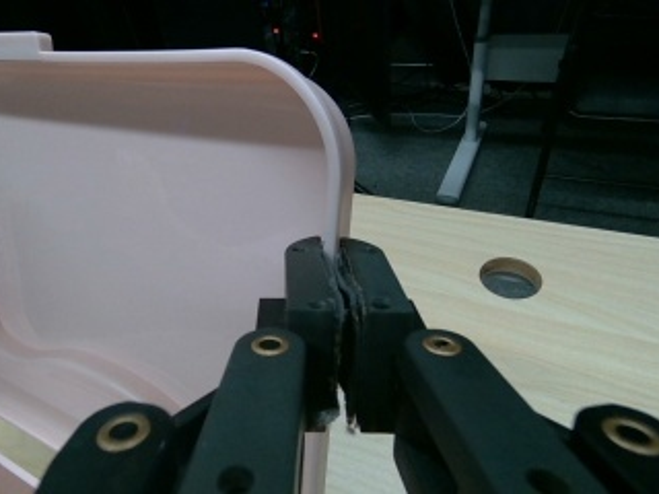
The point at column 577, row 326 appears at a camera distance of 14 in.
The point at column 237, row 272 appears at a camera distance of 6 in.
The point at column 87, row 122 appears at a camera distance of 7 in.
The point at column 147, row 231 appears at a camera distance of 7 in.
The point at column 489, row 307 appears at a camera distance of 15 in.
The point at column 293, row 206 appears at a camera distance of 5 in.
